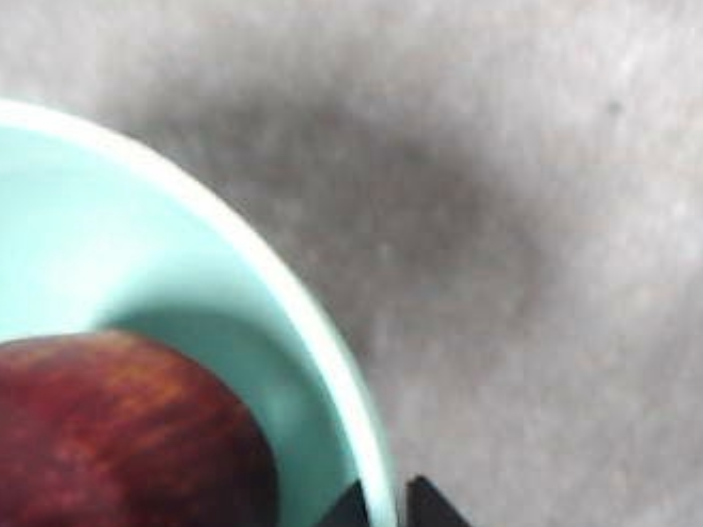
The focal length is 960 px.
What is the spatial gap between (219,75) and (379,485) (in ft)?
0.317

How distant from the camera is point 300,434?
156 mm

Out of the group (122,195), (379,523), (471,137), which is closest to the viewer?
(379,523)

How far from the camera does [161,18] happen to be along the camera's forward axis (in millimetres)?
180

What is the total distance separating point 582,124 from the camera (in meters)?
0.159

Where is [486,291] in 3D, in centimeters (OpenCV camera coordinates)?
(2.3, 0.5, 16.2)

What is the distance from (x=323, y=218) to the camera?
170 mm

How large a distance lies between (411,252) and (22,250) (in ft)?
0.211

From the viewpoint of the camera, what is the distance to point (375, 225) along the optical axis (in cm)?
16.8

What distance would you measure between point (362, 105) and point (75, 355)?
67mm

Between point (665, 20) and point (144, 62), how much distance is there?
0.304 feet

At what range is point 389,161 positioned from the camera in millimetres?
167

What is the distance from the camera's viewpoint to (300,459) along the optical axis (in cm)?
15.6

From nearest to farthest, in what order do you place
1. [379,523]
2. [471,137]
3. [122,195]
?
1. [379,523]
2. [122,195]
3. [471,137]

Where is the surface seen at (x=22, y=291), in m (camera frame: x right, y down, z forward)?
(-0.056, 0.005, 0.166)

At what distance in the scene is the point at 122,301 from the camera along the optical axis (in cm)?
16.6

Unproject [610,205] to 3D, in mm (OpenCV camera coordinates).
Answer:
(43, -10, 157)

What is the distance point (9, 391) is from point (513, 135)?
89 mm

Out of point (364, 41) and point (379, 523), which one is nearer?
point (379, 523)

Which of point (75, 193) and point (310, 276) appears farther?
point (310, 276)

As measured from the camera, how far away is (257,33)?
175 mm

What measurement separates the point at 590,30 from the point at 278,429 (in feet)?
0.275

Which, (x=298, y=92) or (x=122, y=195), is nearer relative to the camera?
(x=122, y=195)
